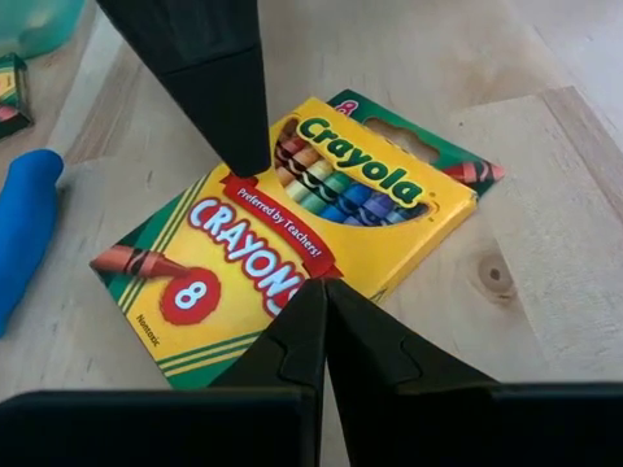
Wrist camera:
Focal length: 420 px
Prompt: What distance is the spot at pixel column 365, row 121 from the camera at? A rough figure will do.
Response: 14 centimeters

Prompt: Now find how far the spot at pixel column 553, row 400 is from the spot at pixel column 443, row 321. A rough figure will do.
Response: 7 centimeters

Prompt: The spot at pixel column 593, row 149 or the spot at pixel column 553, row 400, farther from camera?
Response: the spot at pixel column 593, row 149

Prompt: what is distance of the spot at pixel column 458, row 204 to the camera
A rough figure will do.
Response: 11 centimeters

